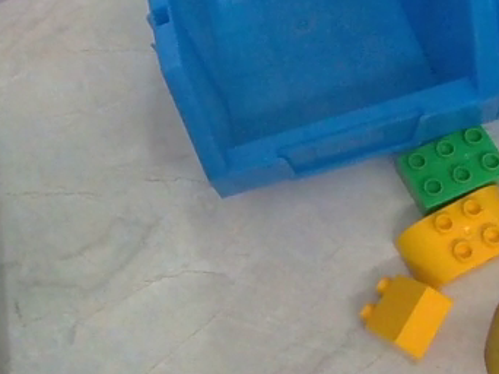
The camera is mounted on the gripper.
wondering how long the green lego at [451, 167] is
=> 50 millimeters
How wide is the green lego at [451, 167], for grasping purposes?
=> 33 millimeters
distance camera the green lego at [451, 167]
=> 302 millimeters
